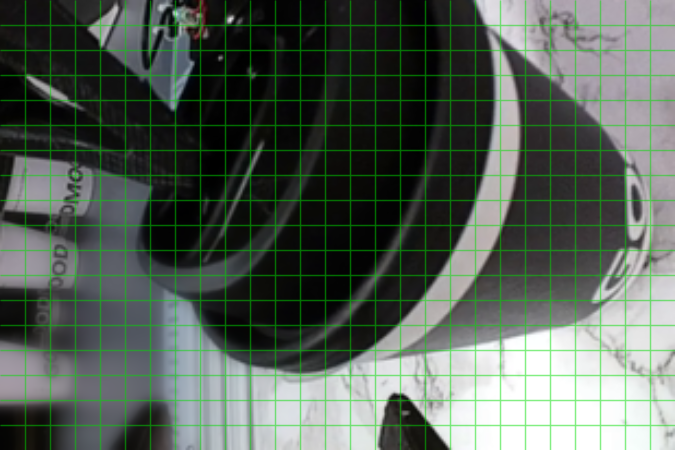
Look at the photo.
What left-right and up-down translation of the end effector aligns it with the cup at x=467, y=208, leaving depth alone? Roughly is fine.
right 3 centimeters, up 5 centimeters

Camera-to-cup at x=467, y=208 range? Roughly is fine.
7 centimeters

